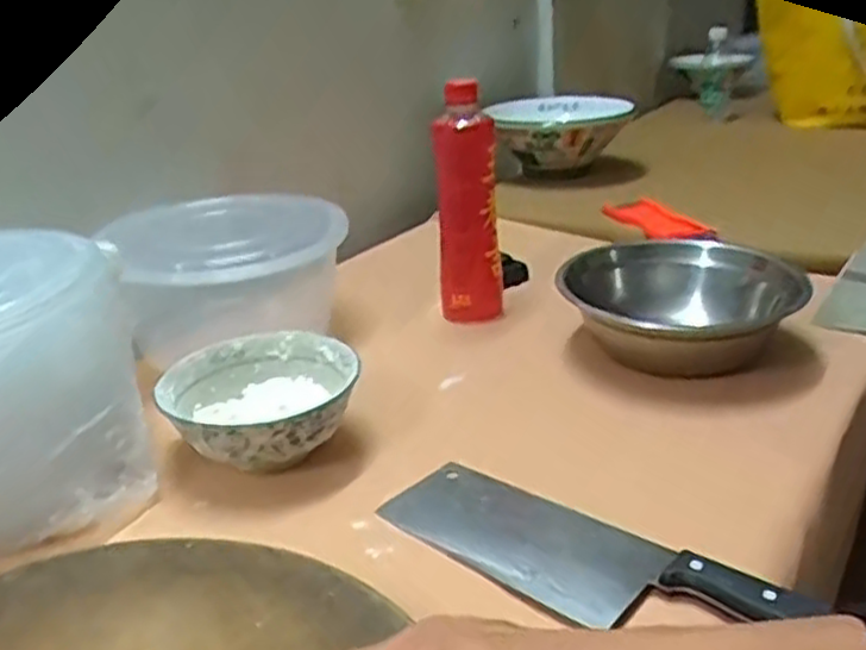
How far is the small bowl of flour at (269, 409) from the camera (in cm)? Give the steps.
Endpoints: (154, 402), (361, 368)
Physical span: about 15.9 cm
Span in the image = sqrt((361 - 154)^2 + (402 - 368)^2) = 210 px
Focal length: about 840 px
Depth = focal length * physical span / span in the image = 840 * 15.9 / 210 = 63.6 cm
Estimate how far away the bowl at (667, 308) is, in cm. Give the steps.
Endpoints: (556, 286), (813, 286)
Physical span: about 22.9 cm
Span in the image = 813 - 556 = 257 px
Depth = focal length * physical span / span in the image = 840 * 22.9 / 257 = 74.8 cm
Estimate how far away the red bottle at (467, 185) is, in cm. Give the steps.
Endpoints: (459, 79), (474, 322)
Physical span: about 23.9 cm
Span in the image = sqrt((474 - 459)^2 + (322 - 79)^2) = 243 px
Depth = focal length * physical span / span in the image = 840 * 23.9 / 243 = 82.6 cm
